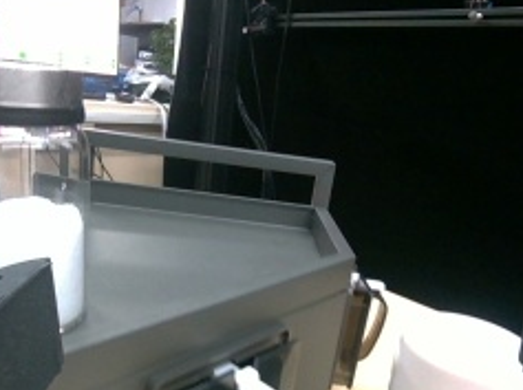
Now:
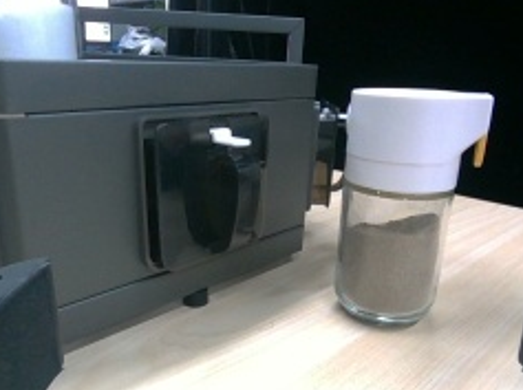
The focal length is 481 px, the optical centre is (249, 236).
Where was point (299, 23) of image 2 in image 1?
[329, 167]
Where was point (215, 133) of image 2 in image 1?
[240, 379]
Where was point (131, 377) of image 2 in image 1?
out of view
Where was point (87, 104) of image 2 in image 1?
[91, 385]
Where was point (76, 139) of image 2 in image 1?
out of view
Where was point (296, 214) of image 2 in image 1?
out of view
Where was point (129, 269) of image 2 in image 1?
out of view
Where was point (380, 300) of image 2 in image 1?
out of view
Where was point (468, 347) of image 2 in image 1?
out of view
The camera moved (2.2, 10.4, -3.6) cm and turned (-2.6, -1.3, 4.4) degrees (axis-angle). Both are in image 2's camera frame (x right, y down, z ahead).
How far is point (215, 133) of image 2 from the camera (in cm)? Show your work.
Match in image 1: (240, 379)
Lens distortion: small
Without the rotation = (240, 379) rotated by (2.6, 1.3, -4.4) degrees = (261, 355)
Disparity in y = 355 - 133 = 222 px
Pixels from centre = 355 - 236 = 119 px
Depth = (focal length * move down - pixels from centre * move ahead) / disparity = (481 * 10.4 - 119 * (-3.6)) / 222 = (5002.4 - (-428.4)) / 222 = 5430.8 / 222 = 24.5 cm
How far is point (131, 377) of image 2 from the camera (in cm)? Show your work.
Match in image 1: out of view, so can't triangulate
Estimated depth: about 22.0 cm
